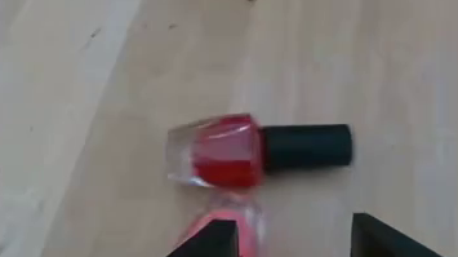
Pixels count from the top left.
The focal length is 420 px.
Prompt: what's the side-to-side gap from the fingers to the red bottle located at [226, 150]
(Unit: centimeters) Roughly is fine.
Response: left: 2 cm

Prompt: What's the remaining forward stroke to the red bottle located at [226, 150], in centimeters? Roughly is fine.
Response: 3 cm

